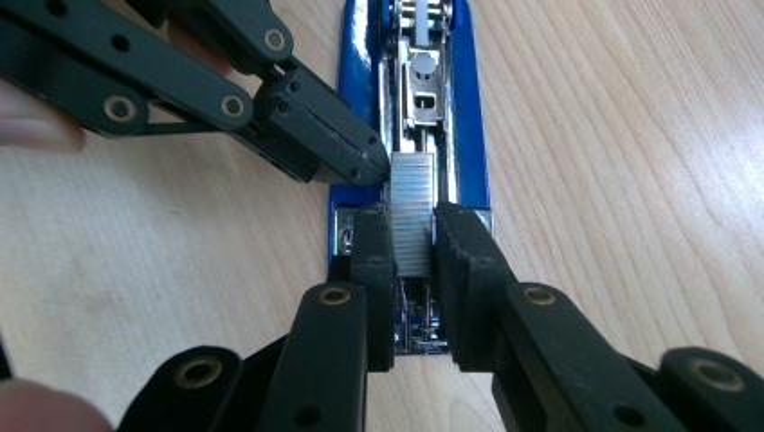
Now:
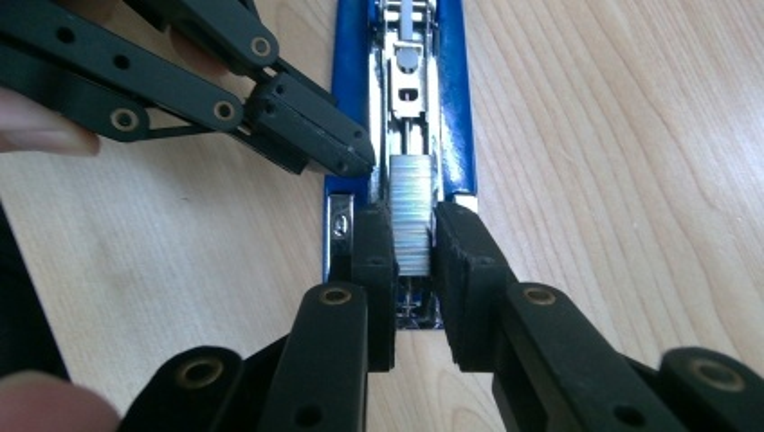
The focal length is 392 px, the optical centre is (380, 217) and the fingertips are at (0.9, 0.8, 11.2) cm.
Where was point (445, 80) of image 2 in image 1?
[458, 90]
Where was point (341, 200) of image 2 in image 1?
[349, 214]
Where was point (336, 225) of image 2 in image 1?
[343, 241]
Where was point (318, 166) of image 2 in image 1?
[328, 173]
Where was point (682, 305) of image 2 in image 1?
[696, 325]
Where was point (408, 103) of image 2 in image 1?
[423, 110]
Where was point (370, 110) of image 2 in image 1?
[380, 119]
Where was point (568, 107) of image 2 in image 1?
[576, 122]
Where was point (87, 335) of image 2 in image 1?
[52, 367]
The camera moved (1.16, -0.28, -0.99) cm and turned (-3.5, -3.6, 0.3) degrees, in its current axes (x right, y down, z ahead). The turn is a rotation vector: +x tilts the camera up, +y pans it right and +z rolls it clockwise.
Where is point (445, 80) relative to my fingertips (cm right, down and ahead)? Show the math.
Match in image 1: (458, 90)
Lens distortion: small
Without the rotation = (458, 90) rotated by (3.5, 3.6, -0.3) degrees = (485, 60)
Parallax in x = 485 - 445 = 40 px
Pixels from centre = 485 - 380 = 105 px
Depth = (focal length × move right - pixels from centre × move ahead) / parallax = (392 × 1.16 - 105 × (-0.99)) / 40 = (454.72 - (-103.95)) / 40 = 558.67 / 40 = 14.0 cm
Right of the camera = (x - centre x) × depth / focal length = (445 - 380) × 14.0 / 392 = 2.3 cm
Down from the camera = (y - centre y) × depth / focal length = (80 - 217) × 14.0 / 392 = -4.9 cm
From the fingertips = (right, down, depth) - fingertips = (2.3, -4.9, 14.0) - (0.9, 0.8, 11.2) = (1.4, -5.7, 2.8) cm
Between the fingers? no
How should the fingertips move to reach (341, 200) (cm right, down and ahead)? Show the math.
Match in image 1: (349, 214)
Lens distortion: small
Without the rotation = (349, 214) rotated by (3.5, 3.6, -0.3) degrees = (374, 190)
Parallax in x = 374 - 341 = 33 px
Pixels from centre = 374 - 380 = -6 px
Depth = (focal length × move right - pixels from centre × move ahead) / parallax = (392 × 1.16 - (-6) × (-0.99)) / 33 = (454.72 - 5.94) / 33 = 448.78 / 33 = 13.6 cm
Right of the camera = (x - centre x) × depth / focal length = (341 - 380) × 13.6 / 392 = -1.4 cm
Down from the camera = (y - centre y) × depth / focal length = (200 - 217) × 13.6 / 392 = -0.6 cm
From the fingertips = (right, down, depth) - fingertips = (-1.4, -0.6, 13.6) - (0.9, 0.8, 11.2) = (-2.3, -1.4, 2.4) cm
Between the fingers? no
